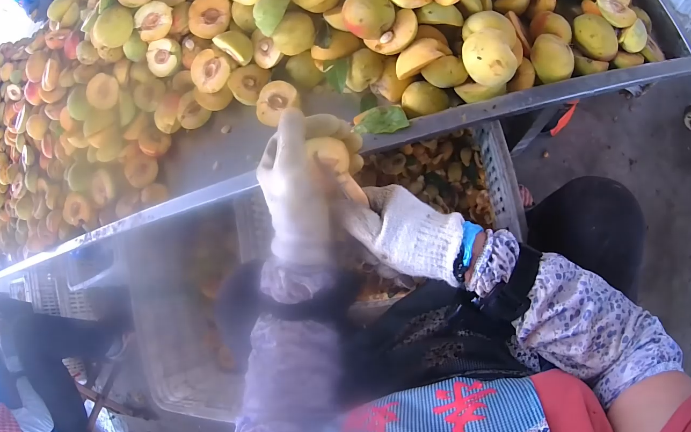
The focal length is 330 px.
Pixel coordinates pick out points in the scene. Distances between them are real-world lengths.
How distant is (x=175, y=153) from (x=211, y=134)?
7.2 cm

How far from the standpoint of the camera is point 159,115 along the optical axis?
39.5cm

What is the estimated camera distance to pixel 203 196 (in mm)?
381

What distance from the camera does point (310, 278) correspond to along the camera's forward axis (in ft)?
0.947

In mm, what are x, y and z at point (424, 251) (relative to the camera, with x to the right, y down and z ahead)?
(63, 29, 259)

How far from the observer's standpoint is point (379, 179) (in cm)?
66.6

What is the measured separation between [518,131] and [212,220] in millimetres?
746

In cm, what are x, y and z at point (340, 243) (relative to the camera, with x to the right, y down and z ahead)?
(-0.4, 2.5, 29.4)

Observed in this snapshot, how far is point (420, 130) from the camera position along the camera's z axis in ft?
1.055

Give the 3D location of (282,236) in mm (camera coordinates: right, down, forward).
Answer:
(-55, 18, 285)

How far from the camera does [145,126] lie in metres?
0.428

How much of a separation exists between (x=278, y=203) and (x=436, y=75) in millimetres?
215

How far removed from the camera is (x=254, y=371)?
0.288m

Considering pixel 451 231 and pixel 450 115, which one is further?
pixel 450 115

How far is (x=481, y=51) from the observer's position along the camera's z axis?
0.265m

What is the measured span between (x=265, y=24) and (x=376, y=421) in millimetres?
411

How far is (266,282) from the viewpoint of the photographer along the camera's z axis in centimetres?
29.4

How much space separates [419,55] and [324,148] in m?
0.143

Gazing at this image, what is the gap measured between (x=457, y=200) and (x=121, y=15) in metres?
0.659
